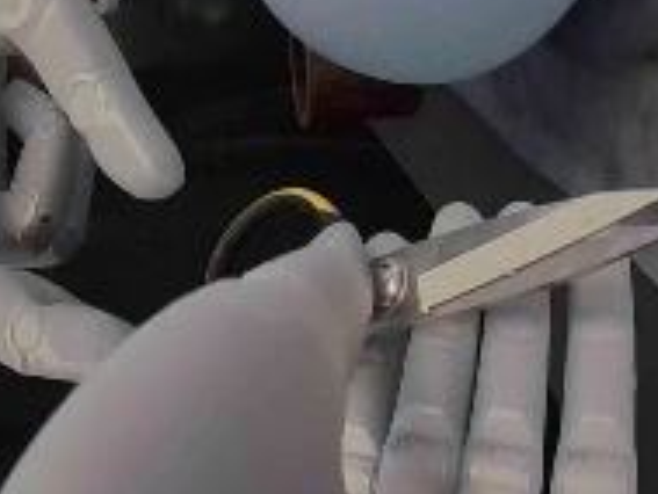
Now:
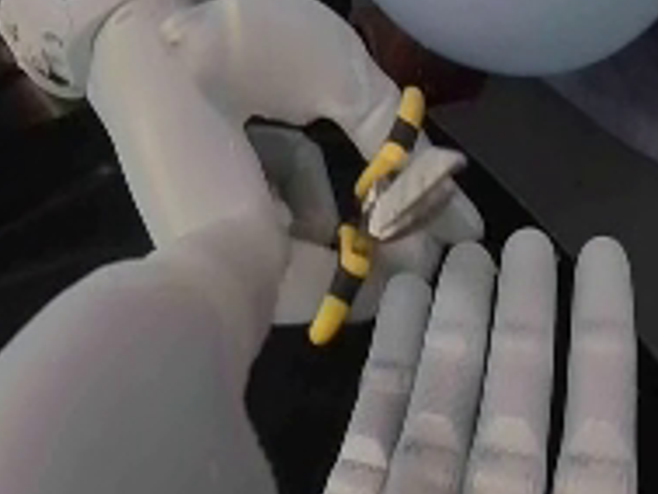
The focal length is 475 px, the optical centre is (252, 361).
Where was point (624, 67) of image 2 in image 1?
[537, 89]
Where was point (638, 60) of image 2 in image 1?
[550, 82]
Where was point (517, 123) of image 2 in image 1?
[444, 143]
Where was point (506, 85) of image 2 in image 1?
[438, 104]
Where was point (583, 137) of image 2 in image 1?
[499, 160]
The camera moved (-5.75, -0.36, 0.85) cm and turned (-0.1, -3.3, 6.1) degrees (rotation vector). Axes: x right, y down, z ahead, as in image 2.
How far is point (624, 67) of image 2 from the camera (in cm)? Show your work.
In image 1: (537, 89)
Lens distortion: too large to triangulate
Depth ≈ 21.0 cm
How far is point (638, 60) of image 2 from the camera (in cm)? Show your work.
In image 1: (550, 82)
Lens distortion: too large to triangulate
Depth ≈ 19.7 cm
